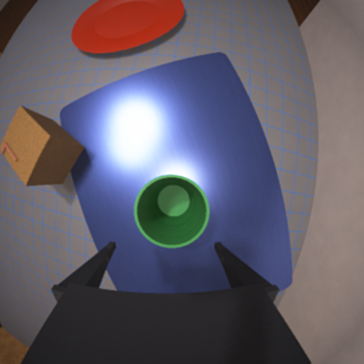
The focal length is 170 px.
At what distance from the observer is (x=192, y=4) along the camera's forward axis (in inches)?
9.77

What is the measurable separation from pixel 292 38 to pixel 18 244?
0.800m

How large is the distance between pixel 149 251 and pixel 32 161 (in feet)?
0.712

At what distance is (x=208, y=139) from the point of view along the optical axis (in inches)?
10.09

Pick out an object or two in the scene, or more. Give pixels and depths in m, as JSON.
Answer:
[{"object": "cup", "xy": [172, 210], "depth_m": 0.254}, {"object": "plate", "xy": [124, 24], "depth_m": 0.243}, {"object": "box", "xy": [40, 149], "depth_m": 0.161}, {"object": "hex key", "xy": [10, 152], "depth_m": 0.155}]

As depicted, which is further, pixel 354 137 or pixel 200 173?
pixel 354 137

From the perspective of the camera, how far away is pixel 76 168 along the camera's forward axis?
0.252m

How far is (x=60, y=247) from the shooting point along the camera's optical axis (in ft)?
0.837

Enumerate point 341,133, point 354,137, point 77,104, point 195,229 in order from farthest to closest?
1. point 341,133
2. point 354,137
3. point 77,104
4. point 195,229

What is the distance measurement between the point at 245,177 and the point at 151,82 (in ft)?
0.712

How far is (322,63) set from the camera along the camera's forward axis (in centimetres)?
42.3

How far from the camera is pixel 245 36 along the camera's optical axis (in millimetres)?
253

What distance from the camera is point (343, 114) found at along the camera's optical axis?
0.372 meters

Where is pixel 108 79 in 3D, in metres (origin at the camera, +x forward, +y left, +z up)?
(0.250, 0.126, 0.182)

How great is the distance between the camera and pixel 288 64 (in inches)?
10.10

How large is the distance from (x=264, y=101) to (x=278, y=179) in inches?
5.35

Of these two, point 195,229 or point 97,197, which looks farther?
point 97,197

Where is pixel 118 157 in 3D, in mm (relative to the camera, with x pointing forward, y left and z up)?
(254, 98, 37)
